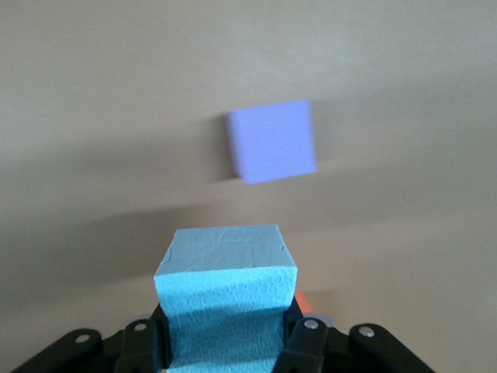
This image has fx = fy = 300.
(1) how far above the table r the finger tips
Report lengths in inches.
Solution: 5.9 in
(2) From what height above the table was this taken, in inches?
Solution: 11.6 in
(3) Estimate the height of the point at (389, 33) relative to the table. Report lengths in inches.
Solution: 0.0 in
